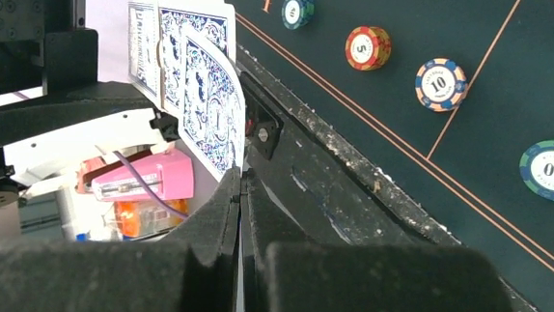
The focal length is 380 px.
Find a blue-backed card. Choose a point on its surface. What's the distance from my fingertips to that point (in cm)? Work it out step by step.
Where the fingertips would meet: pixel (241, 176), depth ≈ 14.9 cm
Blue-backed card: pixel (211, 117), depth ≈ 17.0 cm
Forward = object depth - fingertip depth = 17.0 - 14.9 = 2.1 cm
Right of the fingertips ≈ -1.4 cm
Down from the fingertips ≈ -2.3 cm
Distance = sqrt(forward^2 + right^2 + down^2) = sqrt(2.1^2 + (-1.4)^2 + (-2.3)^2) = 3.4 cm
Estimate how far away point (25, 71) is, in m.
0.23
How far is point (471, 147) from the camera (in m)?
0.30
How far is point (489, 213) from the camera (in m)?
0.29
